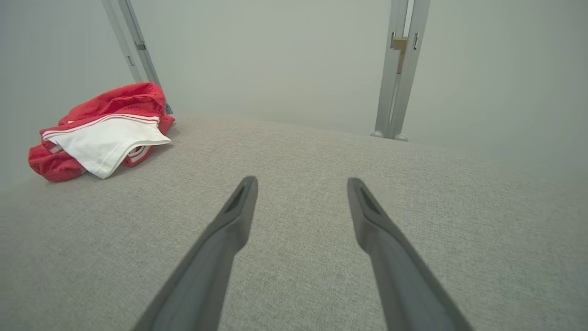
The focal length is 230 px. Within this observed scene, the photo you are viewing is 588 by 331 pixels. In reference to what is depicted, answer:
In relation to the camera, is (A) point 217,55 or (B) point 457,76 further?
(A) point 217,55

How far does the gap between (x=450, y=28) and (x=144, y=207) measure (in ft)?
2.175

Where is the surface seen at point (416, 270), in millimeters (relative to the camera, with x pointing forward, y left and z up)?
(65, -35, -30)

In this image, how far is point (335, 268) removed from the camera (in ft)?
0.631

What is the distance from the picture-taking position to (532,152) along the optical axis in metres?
0.530

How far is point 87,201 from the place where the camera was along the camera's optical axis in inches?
11.66

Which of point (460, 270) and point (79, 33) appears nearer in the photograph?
point (460, 270)

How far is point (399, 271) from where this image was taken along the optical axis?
2.60 inches

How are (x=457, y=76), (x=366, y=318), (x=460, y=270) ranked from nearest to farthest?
1. (x=366, y=318)
2. (x=460, y=270)
3. (x=457, y=76)

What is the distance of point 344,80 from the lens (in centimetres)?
64.4

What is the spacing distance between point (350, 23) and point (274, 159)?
1.466 feet

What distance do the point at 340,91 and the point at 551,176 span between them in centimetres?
48.9

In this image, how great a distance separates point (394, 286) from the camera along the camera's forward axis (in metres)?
0.064

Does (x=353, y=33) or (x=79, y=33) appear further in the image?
(x=79, y=33)

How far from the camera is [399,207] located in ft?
0.798

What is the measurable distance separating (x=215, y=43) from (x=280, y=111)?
0.320 meters

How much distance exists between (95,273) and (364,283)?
0.250 m

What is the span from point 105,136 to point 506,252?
50.5 centimetres

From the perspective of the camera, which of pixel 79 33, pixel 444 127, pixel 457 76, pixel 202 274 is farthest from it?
pixel 79 33

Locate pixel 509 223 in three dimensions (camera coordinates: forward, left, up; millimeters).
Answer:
(219, -213, -58)

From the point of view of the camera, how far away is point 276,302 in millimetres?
175

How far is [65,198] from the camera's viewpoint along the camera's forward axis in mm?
307

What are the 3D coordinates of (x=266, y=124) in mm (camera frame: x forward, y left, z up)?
(470, 57, 83)
